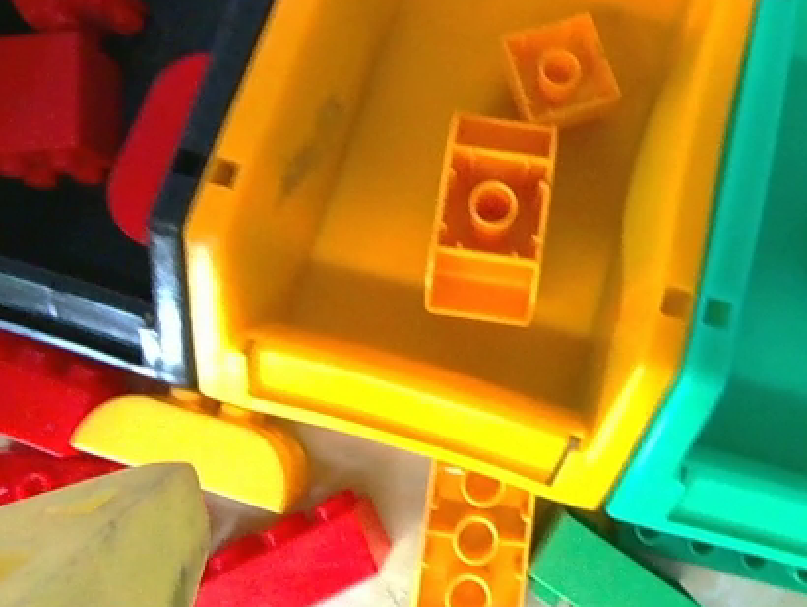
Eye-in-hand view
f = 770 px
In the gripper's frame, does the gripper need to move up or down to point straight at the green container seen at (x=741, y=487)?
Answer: down
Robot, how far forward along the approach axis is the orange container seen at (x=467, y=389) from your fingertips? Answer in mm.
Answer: approximately 103 millimetres
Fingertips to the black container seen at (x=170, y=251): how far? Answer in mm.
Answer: approximately 130 millimetres
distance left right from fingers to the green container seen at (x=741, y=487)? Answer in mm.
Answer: 61 millimetres right
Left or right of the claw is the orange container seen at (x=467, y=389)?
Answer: left
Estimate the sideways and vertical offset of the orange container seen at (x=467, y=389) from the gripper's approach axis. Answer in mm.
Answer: 14 millimetres left, then 68 millimetres down
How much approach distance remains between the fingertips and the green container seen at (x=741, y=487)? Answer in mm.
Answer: approximately 86 millimetres
